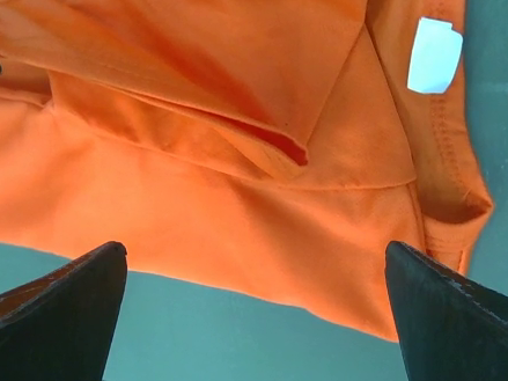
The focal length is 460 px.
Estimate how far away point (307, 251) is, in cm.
20.9
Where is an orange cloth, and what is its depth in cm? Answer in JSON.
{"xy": [200, 104], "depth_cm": 17.8}
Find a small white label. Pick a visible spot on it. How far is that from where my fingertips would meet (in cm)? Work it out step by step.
Where the fingertips would meet: at (254, 250), depth ≈ 14.9 cm
Small white label: at (436, 46), depth ≈ 17.1 cm
Ahead = object depth - fingertip depth = 17.1 - 14.9 = 2.2 cm
Right of the fingertips ≈ 6.8 cm
Down from the fingertips ≈ -7.4 cm
Total distance = √(ahead² + right² + down²) = √(2.2² + 6.8² + (-7.4)²) = 10.3 cm
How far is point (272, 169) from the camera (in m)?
0.20
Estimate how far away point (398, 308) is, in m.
0.14
